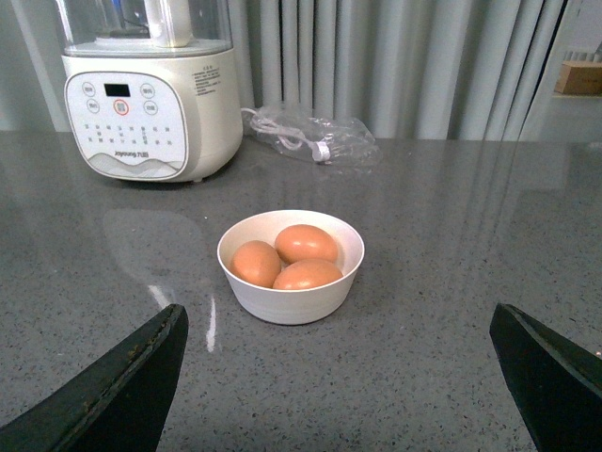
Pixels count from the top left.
the topmost egg lateral side	Left
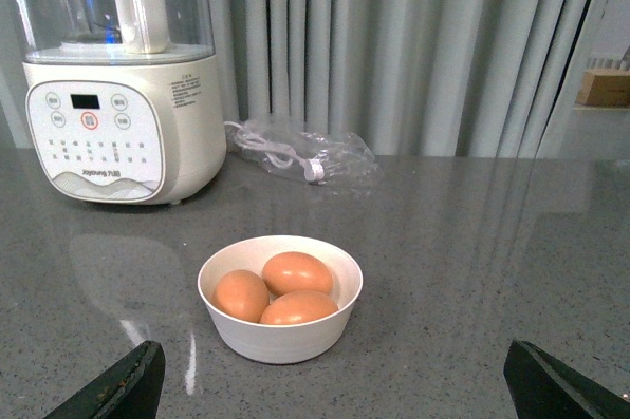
the appliance lateral side	Left
